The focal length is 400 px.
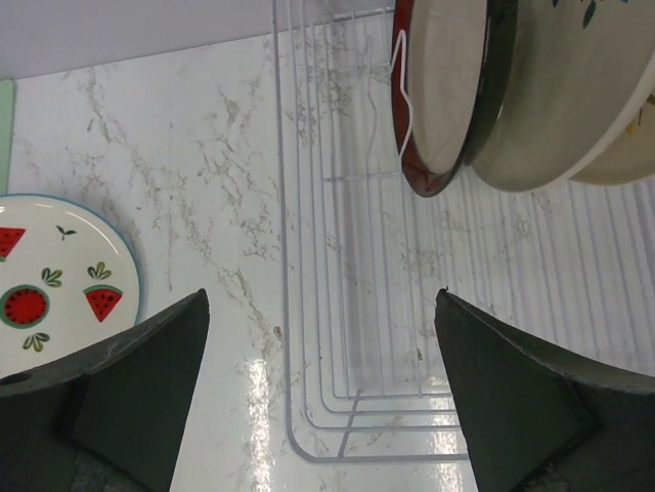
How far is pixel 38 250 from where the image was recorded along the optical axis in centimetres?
42.5

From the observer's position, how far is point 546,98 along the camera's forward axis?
0.867ft

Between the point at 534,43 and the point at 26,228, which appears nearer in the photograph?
the point at 534,43

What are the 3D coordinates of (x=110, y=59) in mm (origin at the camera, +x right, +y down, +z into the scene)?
(-251, -217, 461)

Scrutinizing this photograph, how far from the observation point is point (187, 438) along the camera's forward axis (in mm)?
372

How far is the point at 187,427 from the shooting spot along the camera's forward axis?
374mm

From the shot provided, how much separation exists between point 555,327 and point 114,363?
0.35m

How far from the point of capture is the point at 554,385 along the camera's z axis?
0.07 metres

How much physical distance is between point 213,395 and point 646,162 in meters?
0.38

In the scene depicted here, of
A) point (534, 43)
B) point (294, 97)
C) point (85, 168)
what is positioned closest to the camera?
point (534, 43)

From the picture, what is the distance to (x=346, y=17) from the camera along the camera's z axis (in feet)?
1.37

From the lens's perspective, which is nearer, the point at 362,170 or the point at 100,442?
the point at 100,442

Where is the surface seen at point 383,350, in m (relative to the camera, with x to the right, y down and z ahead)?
(0.052, 0.092, 0.357)

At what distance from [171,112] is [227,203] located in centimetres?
12.9

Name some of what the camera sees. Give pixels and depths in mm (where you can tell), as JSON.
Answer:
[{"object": "sprigged cream plate", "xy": [558, 97], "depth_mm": 254}, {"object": "pale yellow plate", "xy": [626, 154], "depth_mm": 252}, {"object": "maroon-rimmed plate", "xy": [442, 92]}]

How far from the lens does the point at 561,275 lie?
13.51 inches

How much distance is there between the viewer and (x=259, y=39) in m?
0.43

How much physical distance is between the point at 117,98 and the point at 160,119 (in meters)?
0.06
